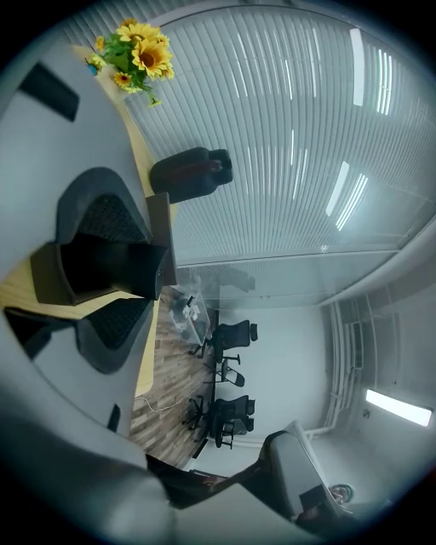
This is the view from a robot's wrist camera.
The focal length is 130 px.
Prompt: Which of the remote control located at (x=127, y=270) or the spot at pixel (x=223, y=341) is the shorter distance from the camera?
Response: the remote control located at (x=127, y=270)

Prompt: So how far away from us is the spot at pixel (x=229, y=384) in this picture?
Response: 2.36 m

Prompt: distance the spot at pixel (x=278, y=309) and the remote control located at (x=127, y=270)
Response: 3.13 m

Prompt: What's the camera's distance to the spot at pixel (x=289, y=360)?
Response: 2.25 m

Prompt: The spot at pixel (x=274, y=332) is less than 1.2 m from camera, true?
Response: no

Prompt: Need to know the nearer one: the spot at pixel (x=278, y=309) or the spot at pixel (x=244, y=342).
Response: the spot at pixel (x=244, y=342)

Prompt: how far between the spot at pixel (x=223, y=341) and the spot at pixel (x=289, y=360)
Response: 1.61 m

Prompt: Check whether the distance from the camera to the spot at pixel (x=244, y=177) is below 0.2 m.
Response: no

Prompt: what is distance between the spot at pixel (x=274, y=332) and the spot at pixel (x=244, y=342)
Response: 0.87 m

